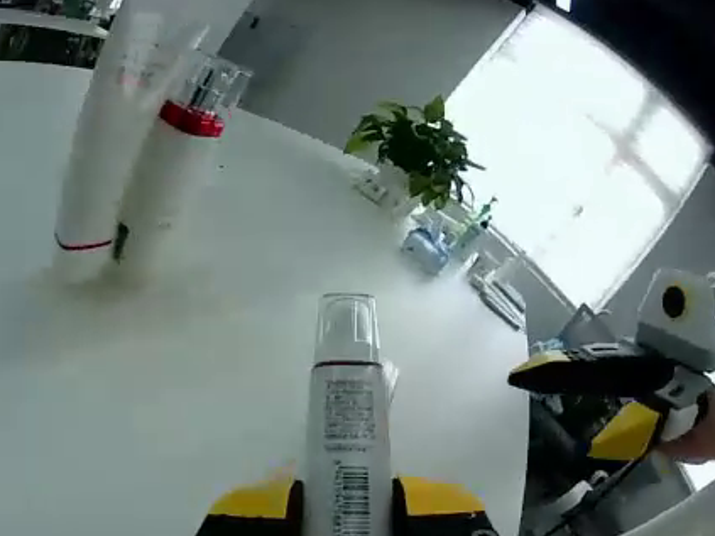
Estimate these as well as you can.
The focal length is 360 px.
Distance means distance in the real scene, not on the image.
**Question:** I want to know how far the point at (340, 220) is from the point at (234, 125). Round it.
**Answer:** ~17 inches

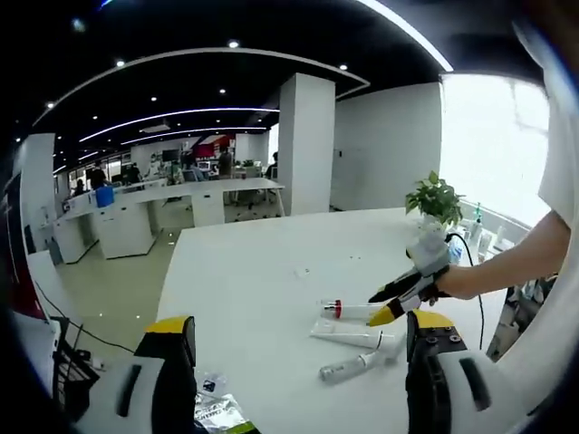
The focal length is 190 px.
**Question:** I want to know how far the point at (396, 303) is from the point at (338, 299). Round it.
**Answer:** ~9 inches

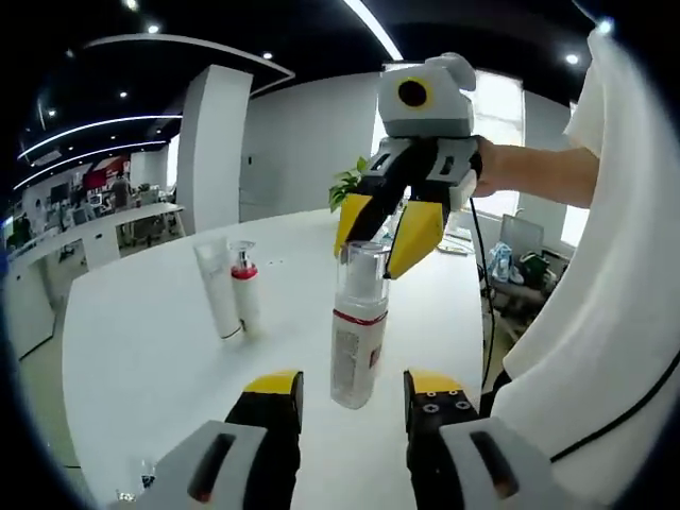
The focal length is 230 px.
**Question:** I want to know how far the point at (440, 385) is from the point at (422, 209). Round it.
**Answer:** ~4 inches

